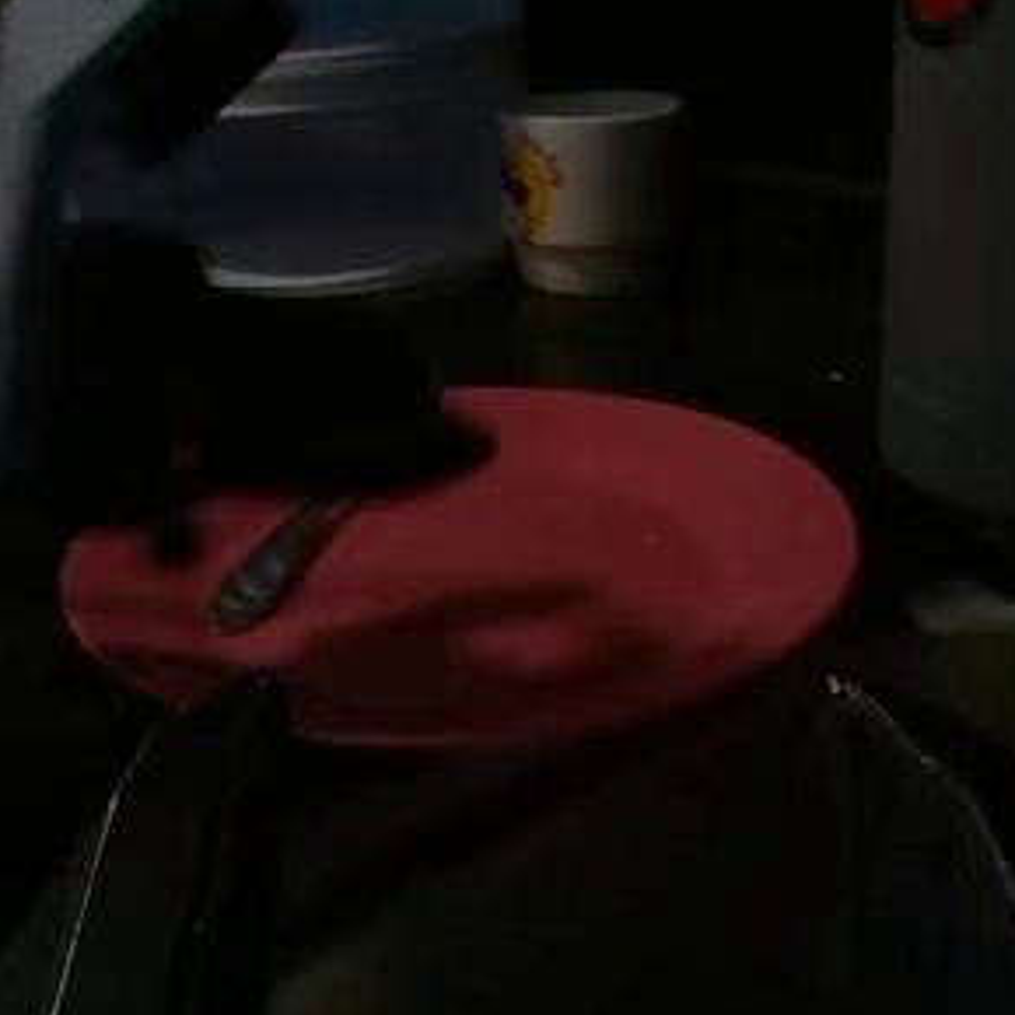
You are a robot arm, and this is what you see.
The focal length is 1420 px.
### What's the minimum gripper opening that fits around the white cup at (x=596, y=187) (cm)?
7.2

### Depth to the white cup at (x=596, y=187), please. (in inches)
24.6

